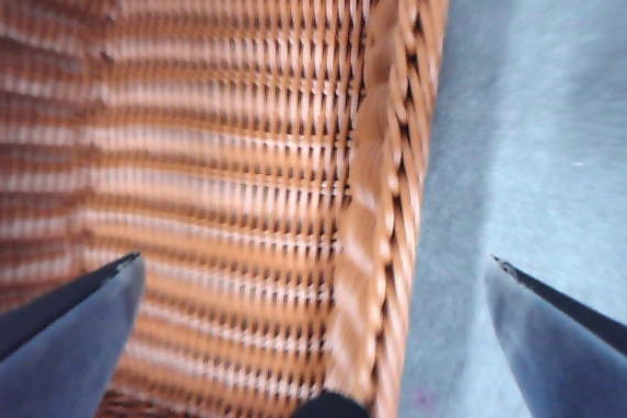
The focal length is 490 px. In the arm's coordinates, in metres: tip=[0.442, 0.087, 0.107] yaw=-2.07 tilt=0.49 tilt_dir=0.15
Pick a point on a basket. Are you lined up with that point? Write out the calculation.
Basket: at (202, 85)
Spot straight below the gripper: (357, 248)
Offset right in the image ≈ -0.082 m
Offset up in the image ≈ 0.065 m
Image right, in the arm's axes = (cos(yaw), sin(yaw)) = (cos(-2.07), sin(-2.07)) = (-0.479, -0.878)
Image up, in the arm's axes = (-sin(yaw), cos(yaw)) = (0.878, -0.479)
Move = offset right × image right + offset up × image up = -0.082 × (-0.479, -0.878) + 0.065 × (0.878, -0.479) = (0.096, 0.041) m
Goal = tip + move = (0.442, 0.087) + (0.096, 0.041) = (0.538, 0.128) m
Distance to move = √(0.096² + 0.041²) = 0.104 m
Lined up (within 0.02 m)? 0.104 ≥ 0.02, so no
